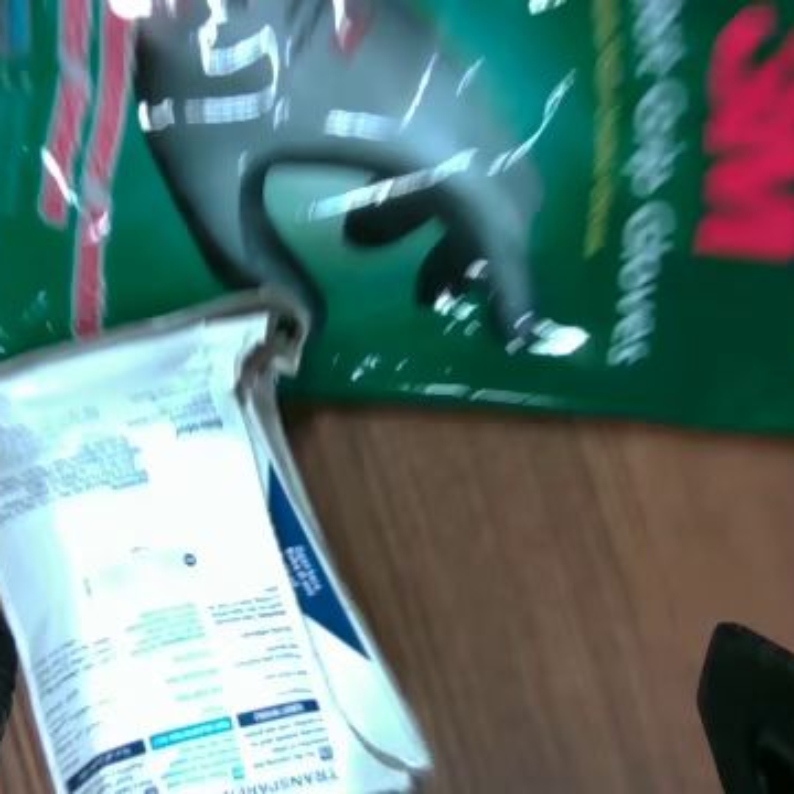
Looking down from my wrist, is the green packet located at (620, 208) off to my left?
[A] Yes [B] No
B
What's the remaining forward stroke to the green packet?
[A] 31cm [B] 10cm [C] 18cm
B
